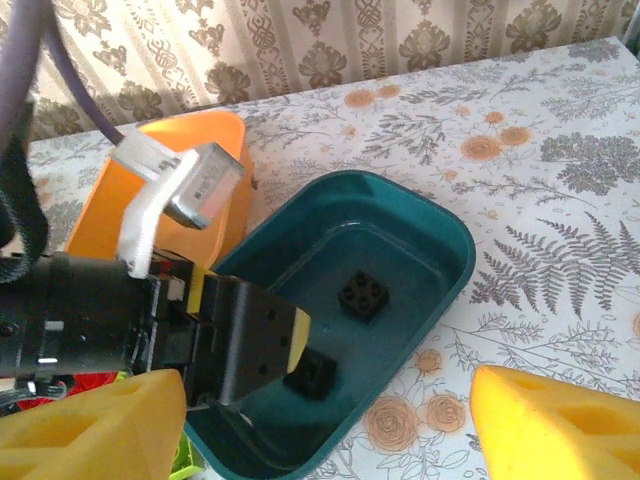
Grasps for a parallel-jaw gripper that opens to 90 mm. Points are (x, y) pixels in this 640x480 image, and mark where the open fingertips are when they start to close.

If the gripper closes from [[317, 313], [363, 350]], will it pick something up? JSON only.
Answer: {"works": false, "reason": "misses"}

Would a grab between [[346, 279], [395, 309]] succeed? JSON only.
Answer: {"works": true}

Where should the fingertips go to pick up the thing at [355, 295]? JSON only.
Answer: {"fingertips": [[341, 284], [389, 318]]}

